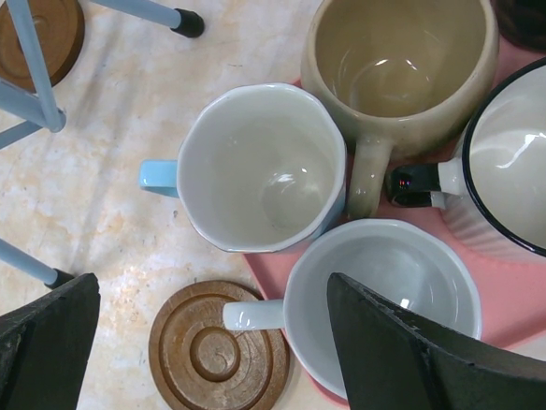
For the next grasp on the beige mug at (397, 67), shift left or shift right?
right
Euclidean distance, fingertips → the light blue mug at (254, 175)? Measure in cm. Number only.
13.7
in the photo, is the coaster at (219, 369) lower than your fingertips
yes
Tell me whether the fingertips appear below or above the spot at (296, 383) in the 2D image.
above
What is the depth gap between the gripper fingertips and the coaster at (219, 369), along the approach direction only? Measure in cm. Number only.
3.4
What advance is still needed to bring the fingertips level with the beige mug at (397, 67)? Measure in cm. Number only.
17.1
